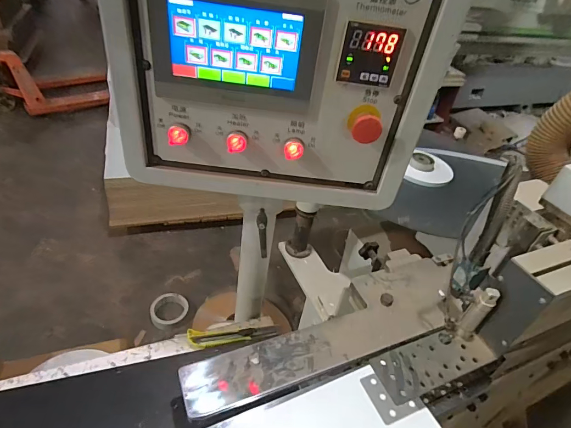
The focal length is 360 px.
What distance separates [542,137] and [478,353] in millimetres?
687

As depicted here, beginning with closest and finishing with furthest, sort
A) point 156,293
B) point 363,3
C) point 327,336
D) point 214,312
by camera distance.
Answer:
point 363,3 < point 327,336 < point 214,312 < point 156,293

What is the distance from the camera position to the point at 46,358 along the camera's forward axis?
1.32 metres

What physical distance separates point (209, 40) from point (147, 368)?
0.58 meters

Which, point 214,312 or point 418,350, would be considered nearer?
point 418,350

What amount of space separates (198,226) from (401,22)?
183.2cm

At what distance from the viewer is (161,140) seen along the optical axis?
1.702 feet

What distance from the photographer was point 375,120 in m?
0.46

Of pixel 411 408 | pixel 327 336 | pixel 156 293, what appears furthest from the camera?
pixel 156 293

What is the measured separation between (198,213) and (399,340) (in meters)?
1.58

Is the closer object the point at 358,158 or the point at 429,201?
the point at 358,158

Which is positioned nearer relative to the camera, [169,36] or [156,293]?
[169,36]

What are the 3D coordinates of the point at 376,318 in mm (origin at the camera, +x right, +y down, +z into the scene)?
(188, 216, 747)

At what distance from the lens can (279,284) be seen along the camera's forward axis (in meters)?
1.74

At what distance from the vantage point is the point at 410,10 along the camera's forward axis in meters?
0.41

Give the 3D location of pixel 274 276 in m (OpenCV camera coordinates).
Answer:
(-0.051, 0.299, 1.742)

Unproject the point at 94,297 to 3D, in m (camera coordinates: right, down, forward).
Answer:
(-0.908, 0.395, 1.721)

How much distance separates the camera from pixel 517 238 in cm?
73.0

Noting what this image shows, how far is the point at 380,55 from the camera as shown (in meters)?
0.44

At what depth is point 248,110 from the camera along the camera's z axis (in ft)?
1.59

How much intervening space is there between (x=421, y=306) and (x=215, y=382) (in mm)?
456

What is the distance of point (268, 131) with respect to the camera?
19.90 inches

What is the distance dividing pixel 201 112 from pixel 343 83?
192 mm
